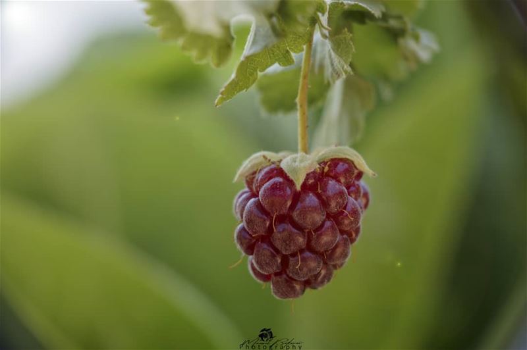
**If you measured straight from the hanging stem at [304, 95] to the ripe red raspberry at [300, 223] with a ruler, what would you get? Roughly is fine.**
18mm

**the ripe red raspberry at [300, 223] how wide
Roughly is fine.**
18mm

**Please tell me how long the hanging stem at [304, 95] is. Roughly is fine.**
17mm

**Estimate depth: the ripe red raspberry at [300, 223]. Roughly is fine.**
121mm

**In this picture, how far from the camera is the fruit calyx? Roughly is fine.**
122mm

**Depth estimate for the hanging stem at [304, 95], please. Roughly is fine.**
124mm

